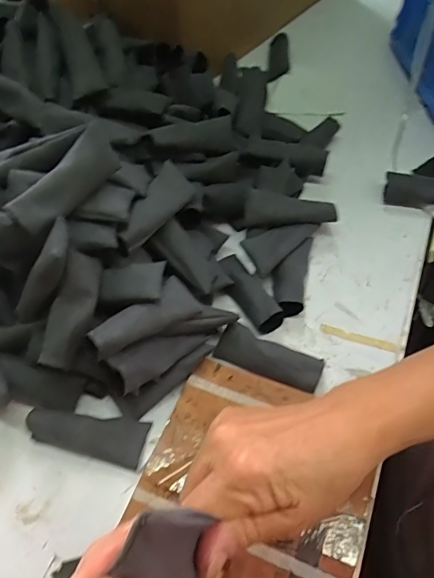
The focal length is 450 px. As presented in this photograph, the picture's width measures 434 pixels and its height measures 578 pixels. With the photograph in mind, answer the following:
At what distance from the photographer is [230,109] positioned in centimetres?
54.4

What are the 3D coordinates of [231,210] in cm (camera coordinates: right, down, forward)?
(1.6, -8.9, 52.0)

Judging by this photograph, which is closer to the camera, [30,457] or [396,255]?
[30,457]

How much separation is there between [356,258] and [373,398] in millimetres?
287

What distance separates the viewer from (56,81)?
20.41 inches

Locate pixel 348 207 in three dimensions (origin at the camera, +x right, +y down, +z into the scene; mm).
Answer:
(157, -97, 546)

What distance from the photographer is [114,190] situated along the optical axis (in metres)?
0.409

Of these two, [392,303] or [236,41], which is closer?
[392,303]

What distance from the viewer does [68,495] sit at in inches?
14.96

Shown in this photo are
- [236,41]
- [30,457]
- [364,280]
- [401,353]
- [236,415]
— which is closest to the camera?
[236,415]

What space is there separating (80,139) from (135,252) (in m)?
0.112

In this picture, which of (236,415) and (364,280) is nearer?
(236,415)

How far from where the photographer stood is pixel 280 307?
452 mm

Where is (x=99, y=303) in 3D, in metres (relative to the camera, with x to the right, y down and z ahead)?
(-0.104, 0.013, 0.400)

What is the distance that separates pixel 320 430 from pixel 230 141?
38.5 centimetres

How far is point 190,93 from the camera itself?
56.0 cm

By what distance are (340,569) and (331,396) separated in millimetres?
166

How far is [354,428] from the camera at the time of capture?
23.4cm

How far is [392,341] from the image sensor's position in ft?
1.467

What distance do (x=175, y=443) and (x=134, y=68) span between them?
1.570 feet

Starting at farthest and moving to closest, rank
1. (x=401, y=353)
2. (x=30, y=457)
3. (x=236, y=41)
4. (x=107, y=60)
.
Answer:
(x=236, y=41) → (x=107, y=60) → (x=401, y=353) → (x=30, y=457)

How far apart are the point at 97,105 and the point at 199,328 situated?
299mm

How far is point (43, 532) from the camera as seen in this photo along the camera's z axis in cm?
36.4
